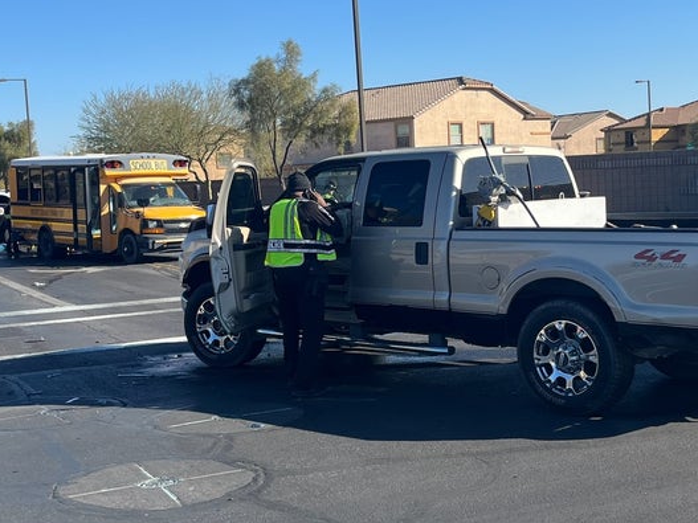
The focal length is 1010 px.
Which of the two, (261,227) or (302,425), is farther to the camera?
(261,227)

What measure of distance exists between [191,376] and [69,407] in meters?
1.40

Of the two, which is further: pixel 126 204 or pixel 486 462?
pixel 126 204

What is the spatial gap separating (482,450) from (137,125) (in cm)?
4068

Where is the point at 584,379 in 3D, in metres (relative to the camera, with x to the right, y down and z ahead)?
(1.62, 0.81, 6.96)

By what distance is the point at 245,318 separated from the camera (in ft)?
28.9

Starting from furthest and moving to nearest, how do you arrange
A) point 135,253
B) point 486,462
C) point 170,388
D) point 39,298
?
point 135,253 > point 39,298 > point 170,388 > point 486,462

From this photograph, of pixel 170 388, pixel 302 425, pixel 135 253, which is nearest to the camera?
pixel 302 425

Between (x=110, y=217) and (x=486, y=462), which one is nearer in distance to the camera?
(x=486, y=462)

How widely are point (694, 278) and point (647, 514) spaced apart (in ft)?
5.97

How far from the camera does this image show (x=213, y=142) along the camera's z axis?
1781 inches

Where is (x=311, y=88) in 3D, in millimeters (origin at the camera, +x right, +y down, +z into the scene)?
(-1483, -6943, 40337)

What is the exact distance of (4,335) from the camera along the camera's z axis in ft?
41.1

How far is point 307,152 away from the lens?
4978 centimetres

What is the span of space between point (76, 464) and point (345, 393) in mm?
2533

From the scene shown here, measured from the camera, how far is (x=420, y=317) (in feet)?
26.5

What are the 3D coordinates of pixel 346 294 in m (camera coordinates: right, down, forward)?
(-0.02, 0.28, 8.59)

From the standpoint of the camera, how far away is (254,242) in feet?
29.2

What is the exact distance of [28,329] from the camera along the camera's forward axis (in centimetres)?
1307

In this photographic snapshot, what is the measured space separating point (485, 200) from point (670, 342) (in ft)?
6.31

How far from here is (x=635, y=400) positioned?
24.9 ft

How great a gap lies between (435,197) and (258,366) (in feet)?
9.37

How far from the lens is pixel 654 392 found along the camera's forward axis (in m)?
7.84
